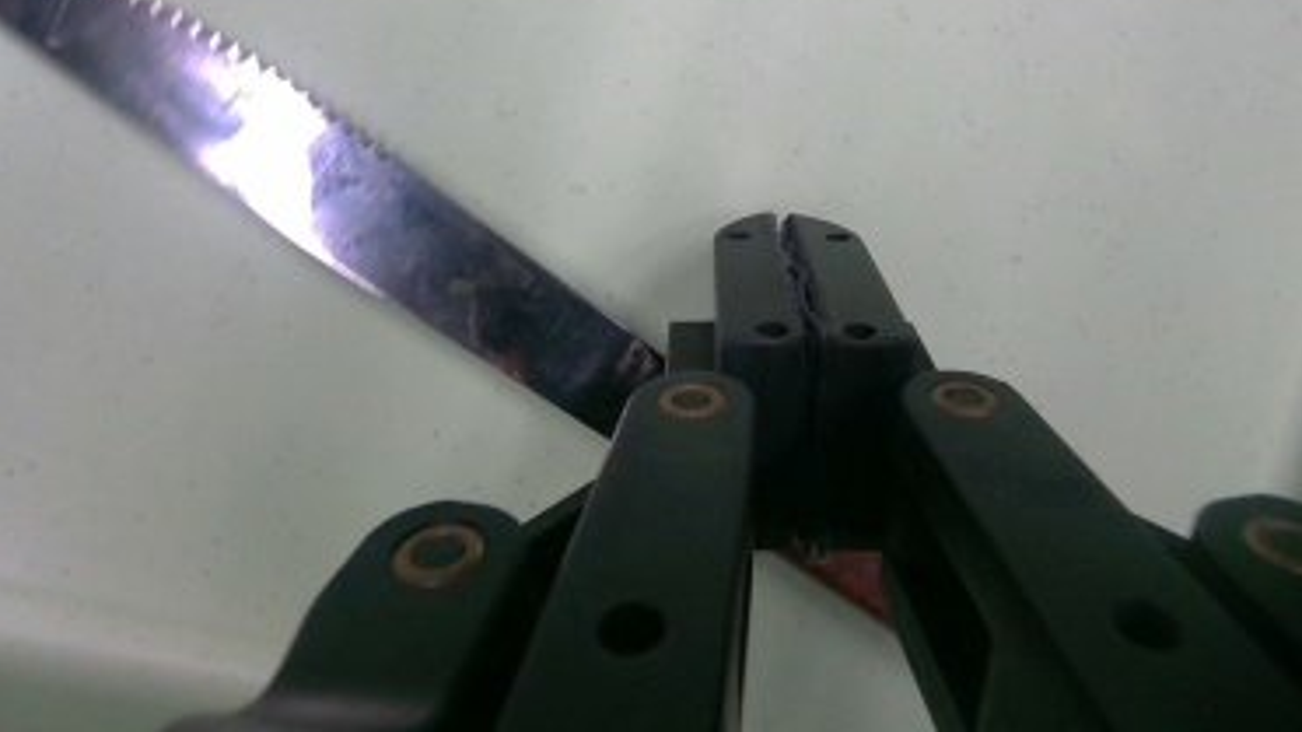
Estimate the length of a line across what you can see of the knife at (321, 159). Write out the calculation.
True size: about 1.6 cm
Edge pixels: (272, 227), (349, 122)
Size in the image = sqrt((349 - 272)^2 + (227 - 122)^2) = 130 px
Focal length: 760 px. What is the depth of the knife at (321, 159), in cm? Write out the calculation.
Distance = focal length * true size / size in the image = 760 * 1.6 / 130 = 9.4 cm
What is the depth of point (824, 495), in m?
0.08
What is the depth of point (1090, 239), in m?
0.12
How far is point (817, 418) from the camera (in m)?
0.08
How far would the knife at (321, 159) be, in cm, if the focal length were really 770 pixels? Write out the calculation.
Distance = focal length * true size / size in the image = 770 * 1.6 / 130 = 9.5 cm
